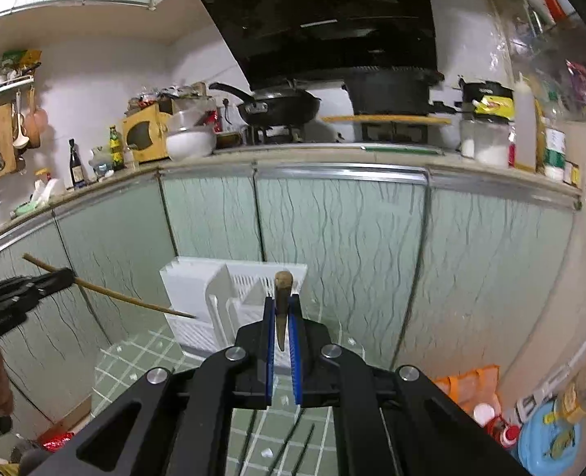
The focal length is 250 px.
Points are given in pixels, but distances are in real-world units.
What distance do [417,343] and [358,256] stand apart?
0.32m

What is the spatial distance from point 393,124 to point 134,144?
1.19 m

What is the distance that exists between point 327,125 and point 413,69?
18.99 inches

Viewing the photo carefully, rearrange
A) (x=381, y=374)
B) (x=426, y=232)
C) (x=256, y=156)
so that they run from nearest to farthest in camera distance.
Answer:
(x=381, y=374), (x=426, y=232), (x=256, y=156)

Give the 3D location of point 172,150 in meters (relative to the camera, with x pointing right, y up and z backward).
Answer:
(-0.413, 0.306, -0.765)

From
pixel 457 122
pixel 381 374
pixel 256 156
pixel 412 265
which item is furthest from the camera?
pixel 457 122

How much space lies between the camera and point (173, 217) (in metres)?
0.90

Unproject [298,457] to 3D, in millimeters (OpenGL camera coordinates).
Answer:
(13, -301, -247)

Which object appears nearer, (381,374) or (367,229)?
(381,374)

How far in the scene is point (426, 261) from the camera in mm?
531

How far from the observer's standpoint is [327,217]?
62.7 centimetres

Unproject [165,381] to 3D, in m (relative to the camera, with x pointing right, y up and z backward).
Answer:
(-0.038, -0.044, -0.060)

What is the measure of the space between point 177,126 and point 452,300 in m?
1.01

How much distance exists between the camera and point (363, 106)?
0.70 meters

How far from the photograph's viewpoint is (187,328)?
15.03 inches

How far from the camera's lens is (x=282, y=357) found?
0.36 meters

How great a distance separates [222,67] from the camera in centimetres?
115.5

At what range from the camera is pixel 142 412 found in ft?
0.15

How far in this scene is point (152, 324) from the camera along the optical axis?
896 millimetres

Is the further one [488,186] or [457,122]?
[457,122]

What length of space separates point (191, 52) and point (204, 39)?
13.2cm

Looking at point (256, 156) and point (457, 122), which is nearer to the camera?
point (256, 156)

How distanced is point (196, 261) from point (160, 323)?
2.439 feet
